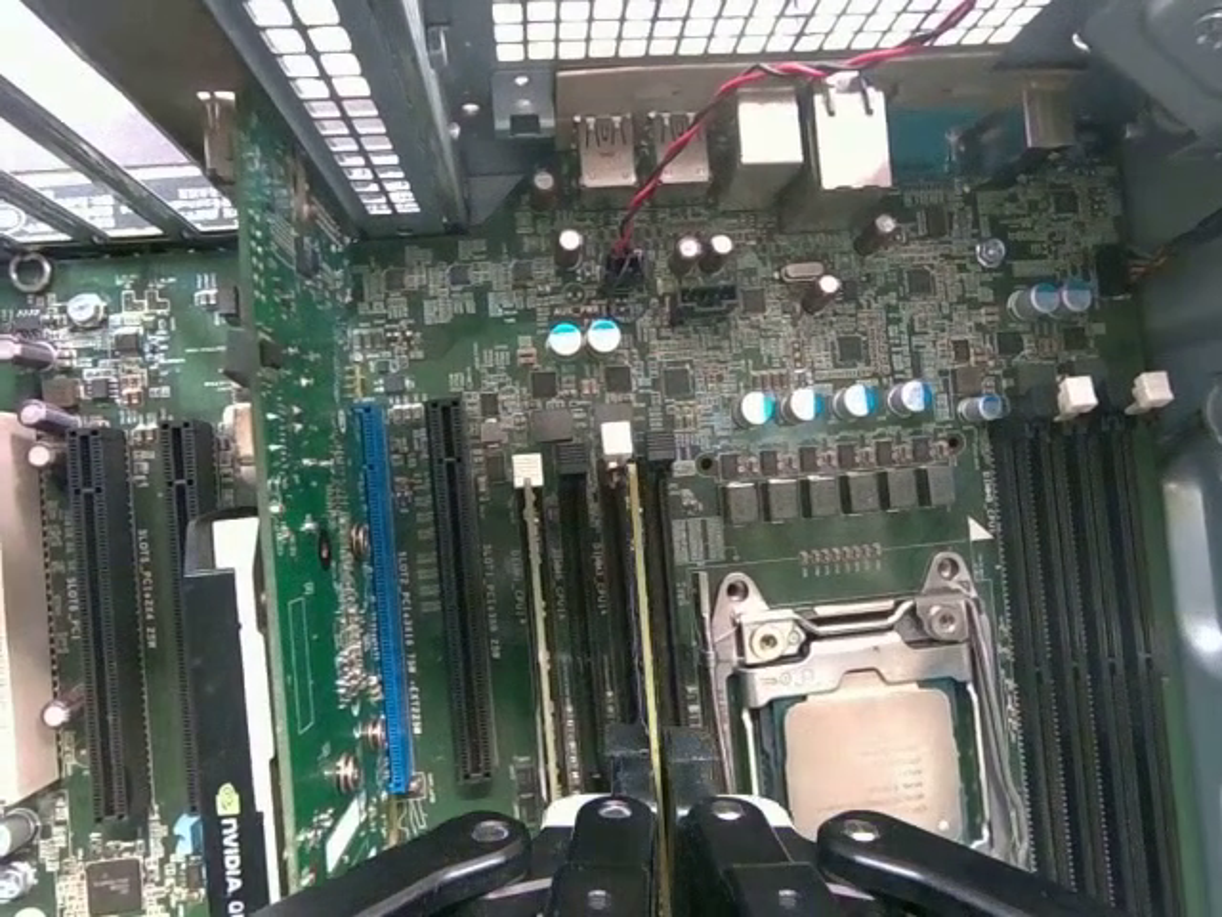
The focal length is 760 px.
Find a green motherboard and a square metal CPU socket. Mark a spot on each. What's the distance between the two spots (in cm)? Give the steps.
Green motherboard: pixel (478, 306), depth ≈ 18.9 cm
Square metal CPU socket: pixel (850, 707), depth ≈ 18.6 cm
Gap across the image ≈ 13.5 cm
Depth gap = 18.9 - 18.6 = 0.3 cm
Straight-line distance = √(gap across the image² + depth gap²) = √(13.5² + 0.3²) = 13.5 cm
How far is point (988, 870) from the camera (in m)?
0.094
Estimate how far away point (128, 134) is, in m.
0.132
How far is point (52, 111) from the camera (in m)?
0.123
